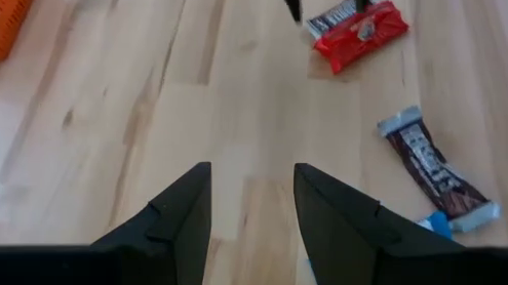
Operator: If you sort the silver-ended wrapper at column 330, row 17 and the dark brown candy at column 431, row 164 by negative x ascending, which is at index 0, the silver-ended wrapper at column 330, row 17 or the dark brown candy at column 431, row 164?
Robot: the dark brown candy
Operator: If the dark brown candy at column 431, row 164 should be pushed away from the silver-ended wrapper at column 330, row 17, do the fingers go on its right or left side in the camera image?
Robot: left
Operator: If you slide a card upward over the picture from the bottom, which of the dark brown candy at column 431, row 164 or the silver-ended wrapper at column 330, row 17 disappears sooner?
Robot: the dark brown candy
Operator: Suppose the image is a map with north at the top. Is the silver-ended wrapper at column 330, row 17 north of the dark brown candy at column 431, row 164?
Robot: yes
